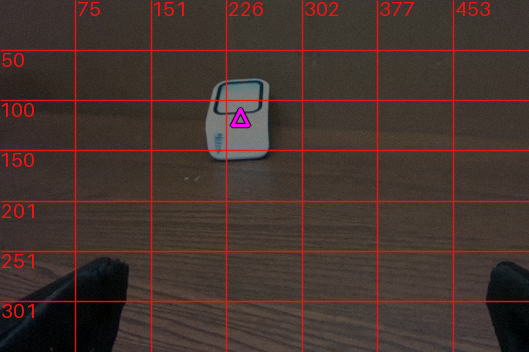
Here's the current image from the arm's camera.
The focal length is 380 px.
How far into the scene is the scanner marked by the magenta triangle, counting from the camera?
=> 543 millimetres.
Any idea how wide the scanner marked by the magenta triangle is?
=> 92 millimetres.
